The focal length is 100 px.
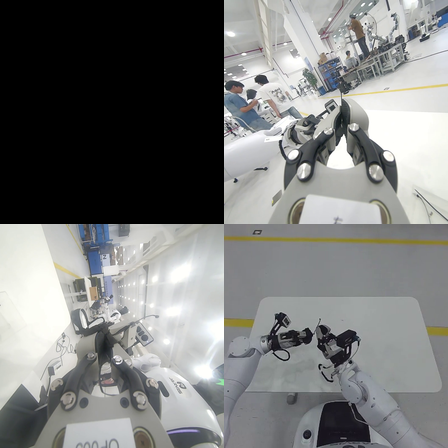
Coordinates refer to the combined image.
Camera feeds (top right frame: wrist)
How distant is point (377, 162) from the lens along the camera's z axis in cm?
6.4

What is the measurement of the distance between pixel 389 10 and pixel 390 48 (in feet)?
9.190

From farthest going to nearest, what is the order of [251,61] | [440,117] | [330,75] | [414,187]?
1. [251,61]
2. [330,75]
3. [440,117]
4. [414,187]

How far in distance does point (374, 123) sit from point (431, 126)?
246 mm

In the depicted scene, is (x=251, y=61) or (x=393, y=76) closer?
(x=393, y=76)

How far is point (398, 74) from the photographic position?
2.937 metres

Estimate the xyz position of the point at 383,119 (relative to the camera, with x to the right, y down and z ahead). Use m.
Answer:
(0.281, 0.042, 0.545)

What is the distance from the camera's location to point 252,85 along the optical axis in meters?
5.712

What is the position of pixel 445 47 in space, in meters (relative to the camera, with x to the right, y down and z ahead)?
(3.565, -2.098, 2.717)

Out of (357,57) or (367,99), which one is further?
(357,57)

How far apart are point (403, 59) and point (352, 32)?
238.3 cm

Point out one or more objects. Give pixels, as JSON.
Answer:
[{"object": "clear flat tray", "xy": [441, 204]}, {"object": "thin black zip tie", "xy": [340, 91]}]

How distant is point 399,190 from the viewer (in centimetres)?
27.4

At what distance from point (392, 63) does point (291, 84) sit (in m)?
6.027

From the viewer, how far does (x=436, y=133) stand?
34.2 cm

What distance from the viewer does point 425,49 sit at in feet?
11.342

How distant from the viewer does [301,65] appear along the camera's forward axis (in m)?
6.566

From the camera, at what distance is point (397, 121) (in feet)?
1.571
